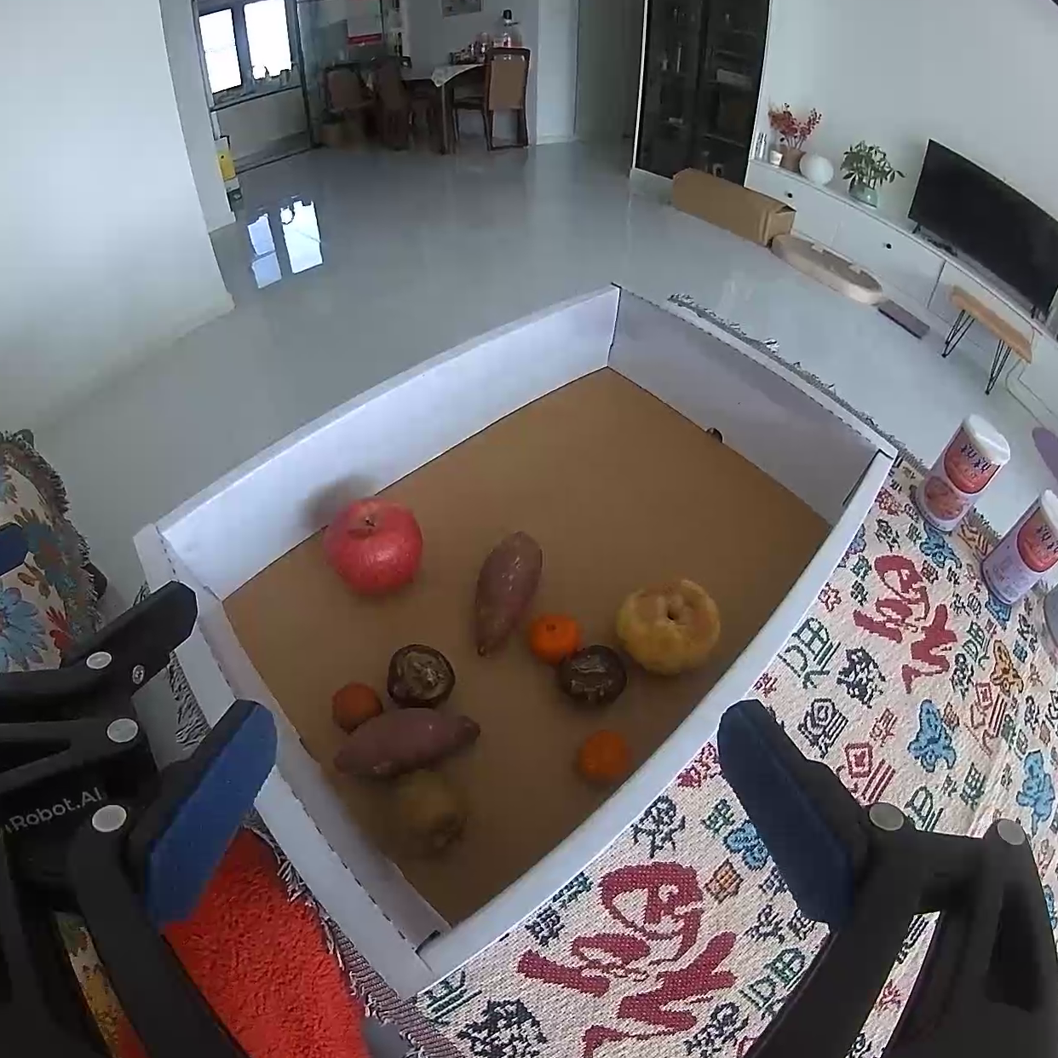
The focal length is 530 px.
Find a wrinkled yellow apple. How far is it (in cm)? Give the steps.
Location: (667, 626)
Endpoints: (658, 585), (680, 672)
Size in the image = sqrt((680 - 658)^2 + (672 - 585)^2) = 90 px
Physical size: about 5.6 cm
Depth = focal length * physical size / size in the image = 530 * 5.6 / 90 = 33.0 cm
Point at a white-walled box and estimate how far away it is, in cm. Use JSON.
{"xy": [710, 376], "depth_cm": 43.4}
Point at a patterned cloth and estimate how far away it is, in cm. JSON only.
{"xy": [922, 687], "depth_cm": 31.8}
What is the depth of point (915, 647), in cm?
33.9
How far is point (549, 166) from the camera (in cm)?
281.1
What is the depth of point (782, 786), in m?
0.08
